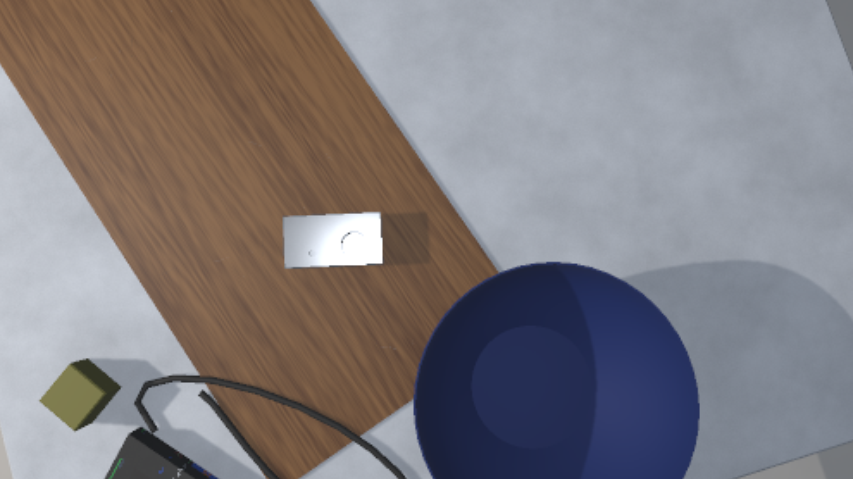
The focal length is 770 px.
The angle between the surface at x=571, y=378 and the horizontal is 0 deg.
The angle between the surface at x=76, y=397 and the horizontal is 0 deg.
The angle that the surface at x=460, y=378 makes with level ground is 48 deg.
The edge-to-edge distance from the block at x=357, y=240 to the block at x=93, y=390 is 14.5 cm.
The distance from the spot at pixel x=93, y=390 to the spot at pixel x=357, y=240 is 20.5 cm.
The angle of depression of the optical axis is 86 deg.
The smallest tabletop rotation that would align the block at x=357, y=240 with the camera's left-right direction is 3 deg.
